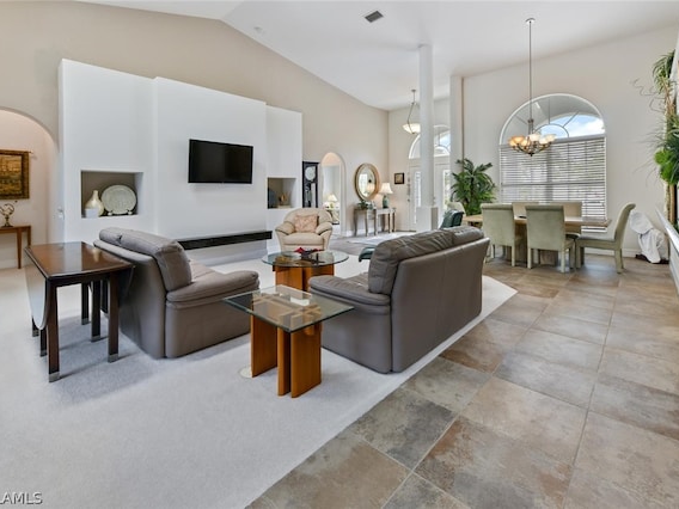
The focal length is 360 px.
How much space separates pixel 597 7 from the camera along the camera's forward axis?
5487 mm

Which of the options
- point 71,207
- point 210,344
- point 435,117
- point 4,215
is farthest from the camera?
point 435,117

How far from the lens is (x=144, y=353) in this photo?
2698mm

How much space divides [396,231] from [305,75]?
200 inches

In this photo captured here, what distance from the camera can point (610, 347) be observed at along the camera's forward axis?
2771mm

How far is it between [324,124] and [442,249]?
7.07 metres

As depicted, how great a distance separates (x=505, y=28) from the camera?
6.12 m

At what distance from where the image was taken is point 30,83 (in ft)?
15.9

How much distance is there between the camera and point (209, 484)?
1.46m

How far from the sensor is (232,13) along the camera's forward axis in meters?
6.25

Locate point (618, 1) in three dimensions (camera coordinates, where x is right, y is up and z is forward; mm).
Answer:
(4131, 3740, 5370)

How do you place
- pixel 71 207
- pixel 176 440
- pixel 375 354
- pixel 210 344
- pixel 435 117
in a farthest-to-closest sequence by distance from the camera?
pixel 435 117
pixel 71 207
pixel 210 344
pixel 375 354
pixel 176 440

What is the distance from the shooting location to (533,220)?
5.39m

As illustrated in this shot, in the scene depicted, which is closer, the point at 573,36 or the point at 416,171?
the point at 573,36

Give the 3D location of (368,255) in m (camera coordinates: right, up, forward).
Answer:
(0.38, -0.01, 4.73)

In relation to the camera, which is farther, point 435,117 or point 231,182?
point 435,117

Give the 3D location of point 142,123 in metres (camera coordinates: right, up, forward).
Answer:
(-2.87, 1.91, 5.31)

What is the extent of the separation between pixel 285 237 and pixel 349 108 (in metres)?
5.23

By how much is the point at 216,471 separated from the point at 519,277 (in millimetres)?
4694

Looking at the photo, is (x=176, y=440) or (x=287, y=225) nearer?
(x=176, y=440)

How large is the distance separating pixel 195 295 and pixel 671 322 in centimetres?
405

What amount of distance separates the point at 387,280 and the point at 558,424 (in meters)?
1.16

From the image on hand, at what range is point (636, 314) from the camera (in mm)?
3452
